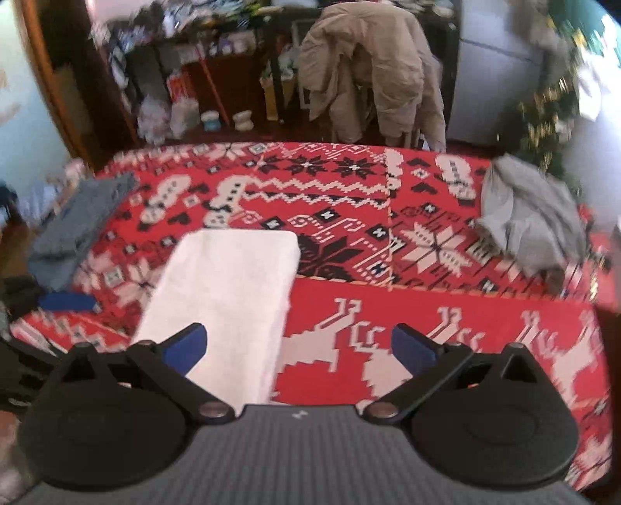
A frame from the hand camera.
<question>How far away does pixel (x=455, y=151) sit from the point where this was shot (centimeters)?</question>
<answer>About 133 centimeters.</answer>
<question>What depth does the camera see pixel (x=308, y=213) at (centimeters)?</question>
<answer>Estimated at 40 centimeters.</answer>
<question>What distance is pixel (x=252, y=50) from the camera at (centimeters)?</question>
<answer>About 138 centimeters.</answer>
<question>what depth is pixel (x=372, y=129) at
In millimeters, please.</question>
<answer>About 1226 millimeters.</answer>
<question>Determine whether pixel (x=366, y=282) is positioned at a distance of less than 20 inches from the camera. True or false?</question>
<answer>True.</answer>
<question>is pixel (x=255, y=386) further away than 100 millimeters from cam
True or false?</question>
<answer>True.</answer>
